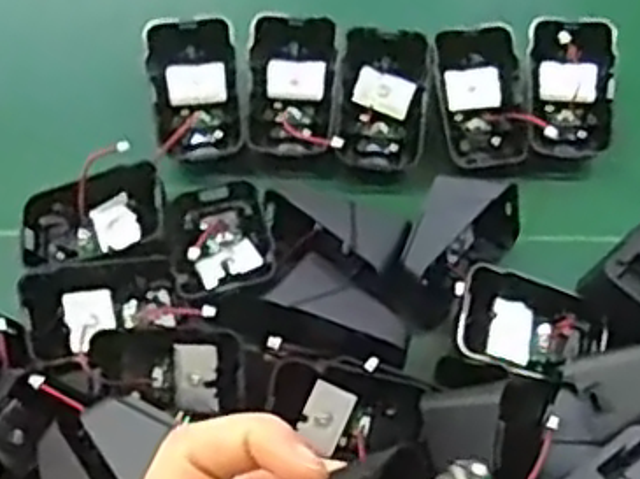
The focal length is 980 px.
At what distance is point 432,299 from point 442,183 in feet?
0.178

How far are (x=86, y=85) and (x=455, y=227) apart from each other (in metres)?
0.244

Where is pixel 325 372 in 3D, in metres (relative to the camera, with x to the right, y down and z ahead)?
(0.002, 0.053, 0.385)

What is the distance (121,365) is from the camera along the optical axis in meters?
0.404

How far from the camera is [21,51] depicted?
0.561 metres

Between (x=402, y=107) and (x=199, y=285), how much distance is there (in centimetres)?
14.0

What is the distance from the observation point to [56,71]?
1.842ft

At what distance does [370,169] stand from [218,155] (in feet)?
0.251

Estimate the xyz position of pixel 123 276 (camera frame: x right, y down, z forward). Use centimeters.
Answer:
(-8.8, 1.7, 44.7)

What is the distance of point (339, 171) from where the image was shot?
0.504 meters

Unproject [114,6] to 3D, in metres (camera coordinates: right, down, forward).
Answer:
(-0.113, -0.129, 0.566)

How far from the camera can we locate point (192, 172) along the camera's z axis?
1.649 ft

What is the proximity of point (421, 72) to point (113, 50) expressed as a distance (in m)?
0.182

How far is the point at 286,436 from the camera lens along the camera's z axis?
25.4 cm

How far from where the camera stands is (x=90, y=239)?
0.470m

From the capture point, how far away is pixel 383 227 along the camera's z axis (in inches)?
17.50

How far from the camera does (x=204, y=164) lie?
501mm

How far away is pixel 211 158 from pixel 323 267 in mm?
97

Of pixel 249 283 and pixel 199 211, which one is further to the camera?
pixel 199 211
